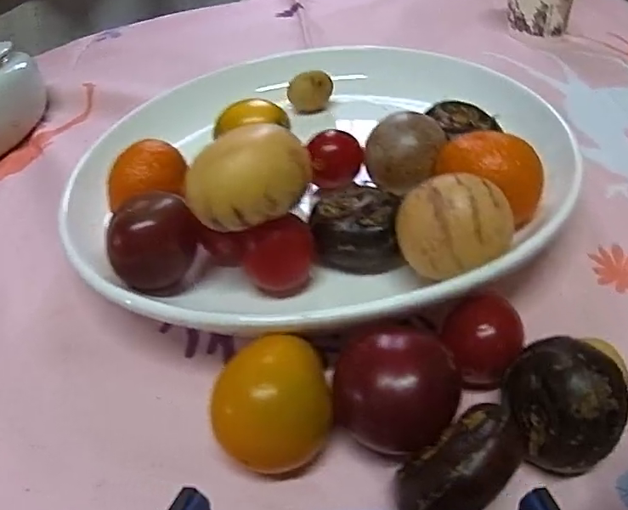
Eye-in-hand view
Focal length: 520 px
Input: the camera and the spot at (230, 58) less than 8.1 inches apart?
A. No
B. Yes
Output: A
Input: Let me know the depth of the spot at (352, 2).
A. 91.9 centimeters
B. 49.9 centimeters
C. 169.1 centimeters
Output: B
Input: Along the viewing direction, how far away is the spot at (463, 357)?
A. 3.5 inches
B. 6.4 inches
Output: B
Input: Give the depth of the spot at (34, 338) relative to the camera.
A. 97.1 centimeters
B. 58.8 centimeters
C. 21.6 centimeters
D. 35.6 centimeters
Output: C
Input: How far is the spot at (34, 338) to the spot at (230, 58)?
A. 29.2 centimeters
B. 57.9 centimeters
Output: A
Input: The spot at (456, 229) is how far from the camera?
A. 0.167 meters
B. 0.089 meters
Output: A
